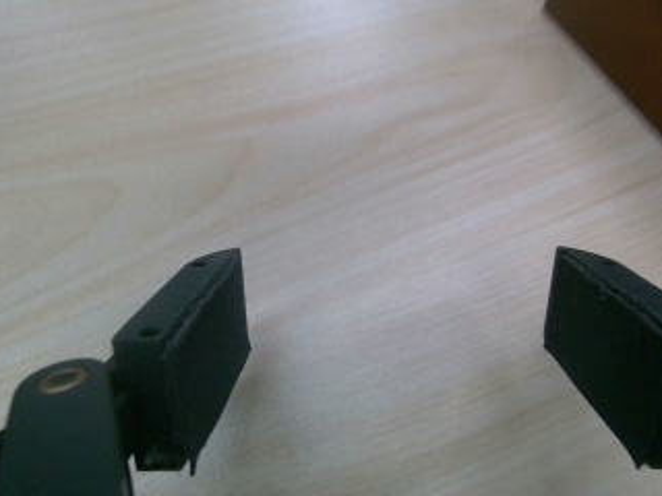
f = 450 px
- Which is nearer to the camera, would you say: the point at (294, 193) or the point at (127, 77)?
- The point at (294, 193).
- Which is nearer to the camera, would you say: the point at (280, 32) or the point at (483, 141)?
- The point at (483, 141).
- the camera and the point at (478, 174) less than 20 cm apart?
- Yes.
- What distance separates the point at (174, 75) from the camera (centimeters)?
- 16 cm.
- Tell me how far into the scene the point at (586, 104) sits, measured from the camera. (in centimeters)
- 16 cm.
- Give the 3D distance separating the point at (483, 141) and the point at (127, 77). (in centimeters)
- 13 cm.
- I'd like to know the distance between the point at (280, 32) and the point at (294, 193). (in centimeters)
- 7 cm.
